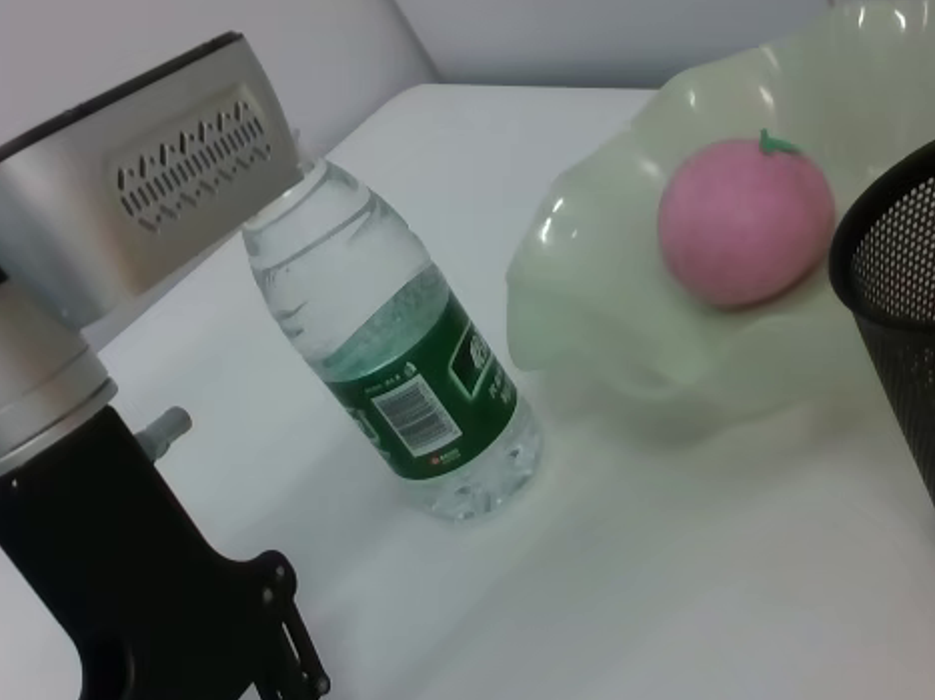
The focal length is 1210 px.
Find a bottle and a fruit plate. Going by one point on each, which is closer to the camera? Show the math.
Bottle: pixel (355, 293), depth ~ 41.8 cm
Fruit plate: pixel (885, 75), depth ~ 48.1 cm
Compare the depths: 41.8 < 48.1
Answer: bottle
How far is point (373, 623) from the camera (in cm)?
46.6
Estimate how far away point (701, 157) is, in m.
0.464
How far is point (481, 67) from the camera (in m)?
0.838
